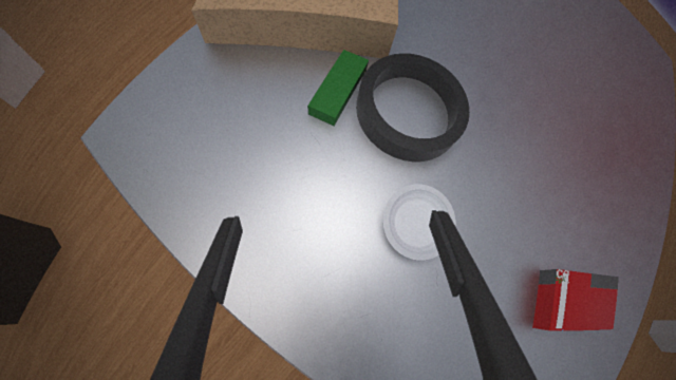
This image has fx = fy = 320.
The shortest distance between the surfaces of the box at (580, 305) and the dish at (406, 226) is 101 millimeters.
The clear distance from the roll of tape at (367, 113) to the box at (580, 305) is 143 millimeters.
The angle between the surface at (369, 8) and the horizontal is 0 deg.
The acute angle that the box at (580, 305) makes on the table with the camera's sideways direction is 11 deg.
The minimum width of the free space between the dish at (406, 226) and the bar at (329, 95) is 77 millimeters.
